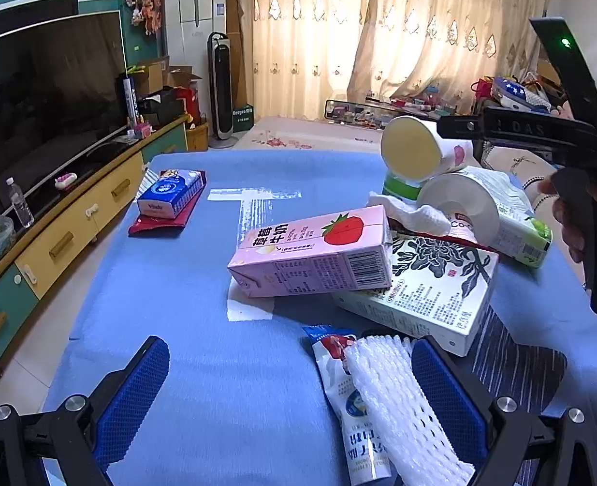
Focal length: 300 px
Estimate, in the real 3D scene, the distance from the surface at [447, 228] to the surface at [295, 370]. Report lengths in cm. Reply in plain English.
It comes to 17.3 centimeters.
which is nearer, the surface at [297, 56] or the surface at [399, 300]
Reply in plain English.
It looks like the surface at [399, 300] is nearer.
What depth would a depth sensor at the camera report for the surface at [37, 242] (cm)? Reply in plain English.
90.2 centimeters, roughly.
